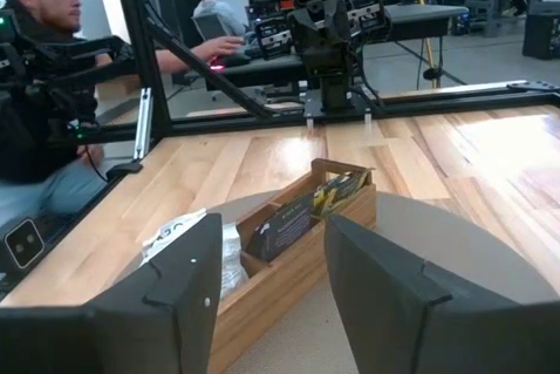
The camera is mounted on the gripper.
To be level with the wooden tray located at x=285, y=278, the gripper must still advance 156 mm.
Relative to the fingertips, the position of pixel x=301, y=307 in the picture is lower.
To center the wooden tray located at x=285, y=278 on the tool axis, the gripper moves 24 mm to the right and 135 mm down.
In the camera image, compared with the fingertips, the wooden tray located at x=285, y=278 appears lower.
